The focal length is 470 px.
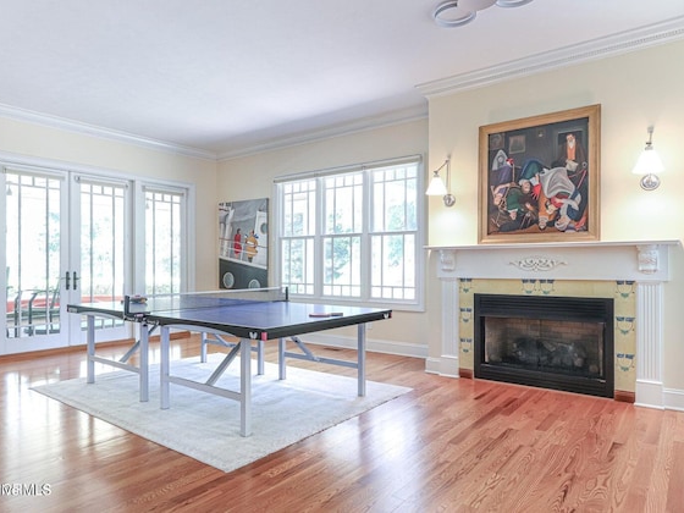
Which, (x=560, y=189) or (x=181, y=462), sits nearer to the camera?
(x=181, y=462)

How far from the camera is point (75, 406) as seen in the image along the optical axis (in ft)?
11.5

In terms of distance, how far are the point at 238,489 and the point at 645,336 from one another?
3.20m

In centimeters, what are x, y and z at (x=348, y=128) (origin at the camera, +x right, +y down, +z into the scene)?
(8, -161, 592)

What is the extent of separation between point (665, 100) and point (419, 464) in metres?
3.26

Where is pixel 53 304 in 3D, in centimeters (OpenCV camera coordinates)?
(-356, 59, 570)

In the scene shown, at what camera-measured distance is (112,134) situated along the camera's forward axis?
616 cm

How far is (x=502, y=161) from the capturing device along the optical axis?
4278 millimetres

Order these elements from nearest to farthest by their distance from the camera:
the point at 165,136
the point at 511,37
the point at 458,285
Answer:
the point at 511,37
the point at 458,285
the point at 165,136

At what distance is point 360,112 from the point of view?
5.51 m

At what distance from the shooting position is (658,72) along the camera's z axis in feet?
11.9

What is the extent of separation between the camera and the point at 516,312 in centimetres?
419

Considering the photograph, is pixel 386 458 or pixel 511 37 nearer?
pixel 386 458

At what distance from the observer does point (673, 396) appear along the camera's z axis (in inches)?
139

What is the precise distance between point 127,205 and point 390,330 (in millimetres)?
3981

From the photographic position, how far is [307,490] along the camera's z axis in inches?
88.8

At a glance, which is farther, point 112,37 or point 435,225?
point 435,225

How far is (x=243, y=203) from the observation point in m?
7.13

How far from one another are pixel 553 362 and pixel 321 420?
2.17 meters

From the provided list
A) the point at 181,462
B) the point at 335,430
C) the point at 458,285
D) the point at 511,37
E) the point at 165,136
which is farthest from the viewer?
the point at 165,136

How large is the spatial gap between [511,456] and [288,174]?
483 centimetres

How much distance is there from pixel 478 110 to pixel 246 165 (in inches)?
152

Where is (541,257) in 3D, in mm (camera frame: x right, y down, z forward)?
(1722, 5, 4076)
